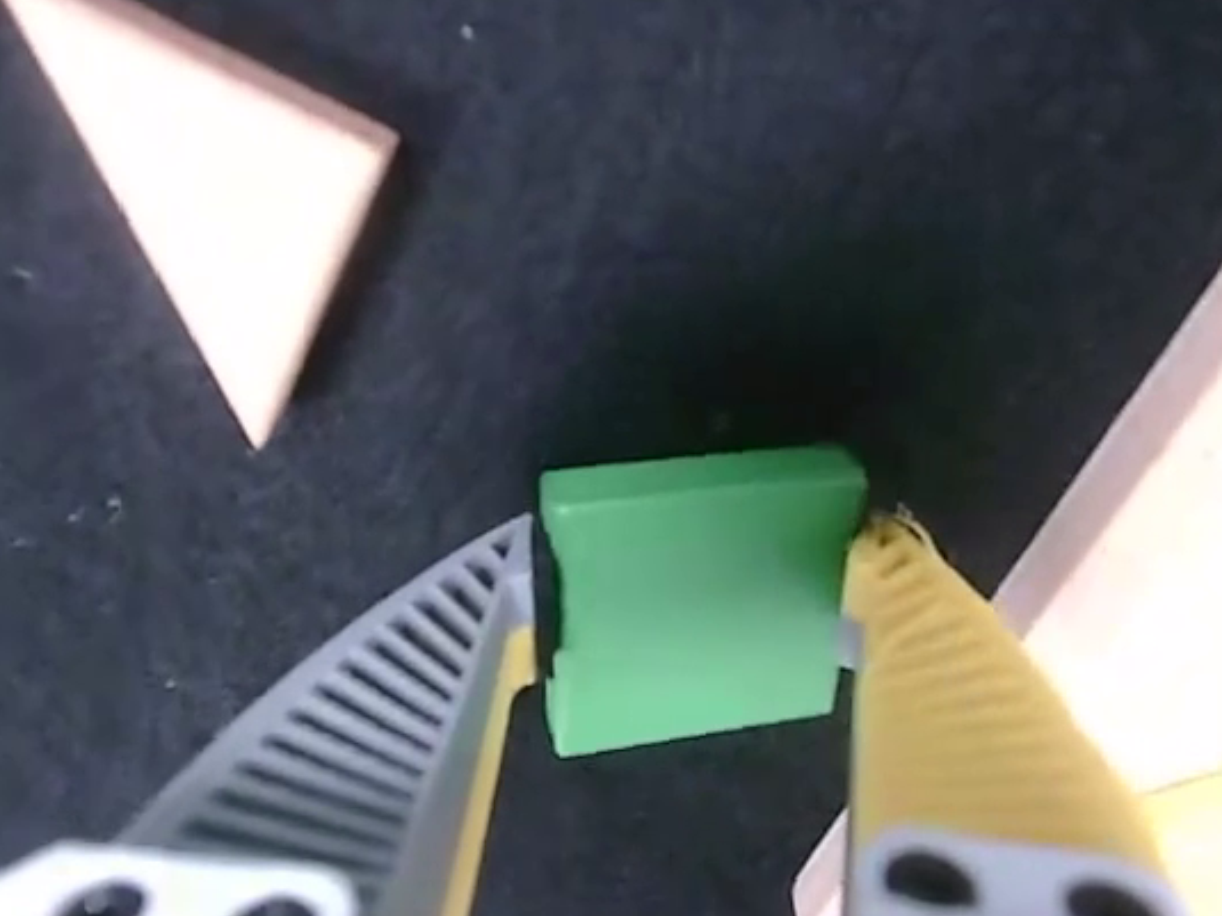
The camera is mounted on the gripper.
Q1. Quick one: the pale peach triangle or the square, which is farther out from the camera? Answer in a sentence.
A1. The square is further away.

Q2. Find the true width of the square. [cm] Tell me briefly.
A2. Probably around 3.2 centimeters.

